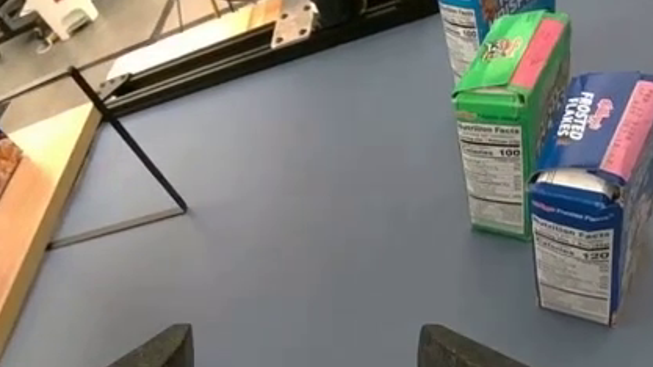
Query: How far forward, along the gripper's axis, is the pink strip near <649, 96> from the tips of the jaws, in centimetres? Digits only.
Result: 13.4
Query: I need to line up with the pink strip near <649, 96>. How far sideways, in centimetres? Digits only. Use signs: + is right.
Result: +15.9
